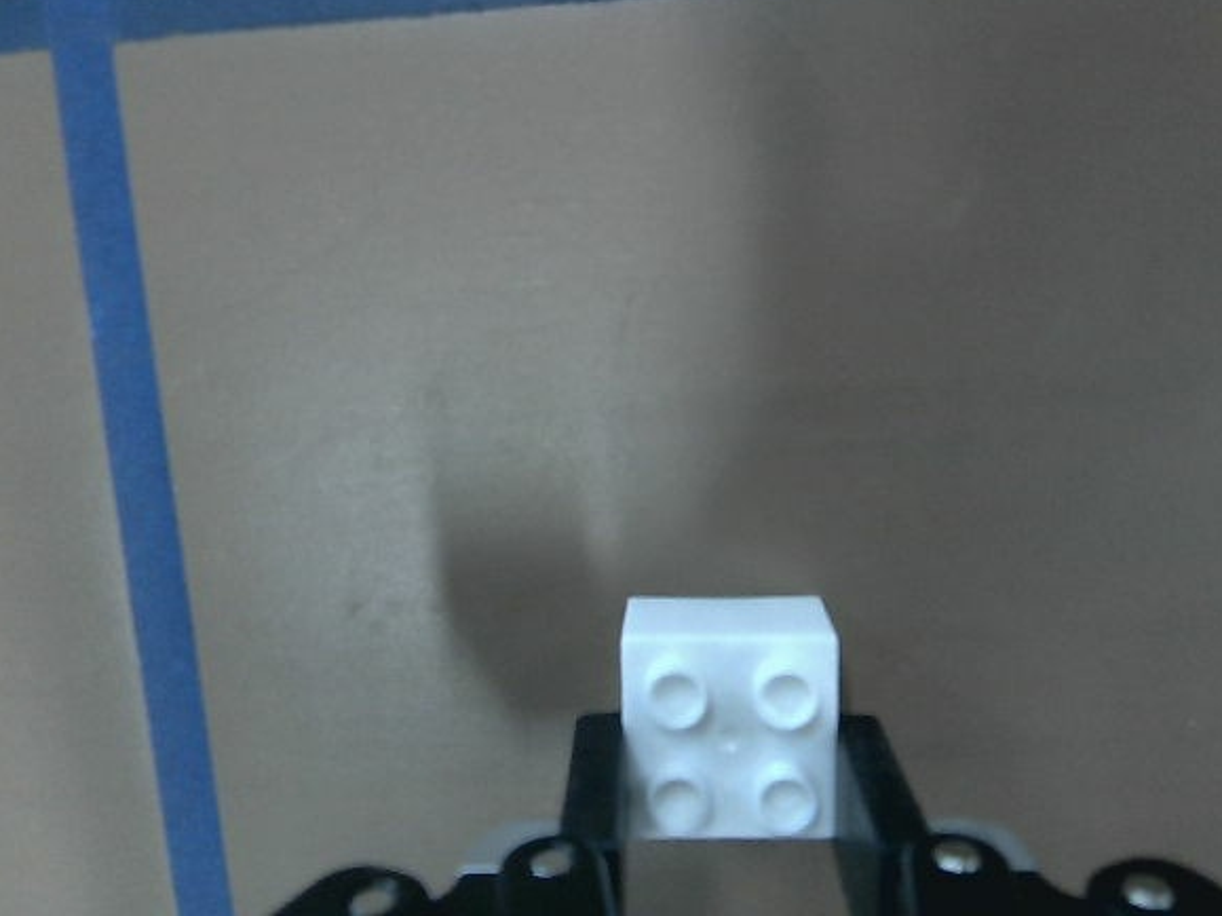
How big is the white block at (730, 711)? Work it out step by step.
Physical size ~ 3.5 cm
Edge pixels: (730, 598), (730, 836)
Size in the image = 836 - 598 = 238 px
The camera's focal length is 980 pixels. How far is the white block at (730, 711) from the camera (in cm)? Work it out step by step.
Distance from the camera = focal length * physical size / size in the image = 980 * 3.5 / 238 = 14.4 cm
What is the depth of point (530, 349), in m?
0.161
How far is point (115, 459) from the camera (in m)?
0.164
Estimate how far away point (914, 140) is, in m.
0.155
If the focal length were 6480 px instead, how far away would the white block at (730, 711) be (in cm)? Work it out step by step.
Distance from the camera = focal length * physical size / size in the image = 6480 * 3.5 / 238 = 95.3 cm
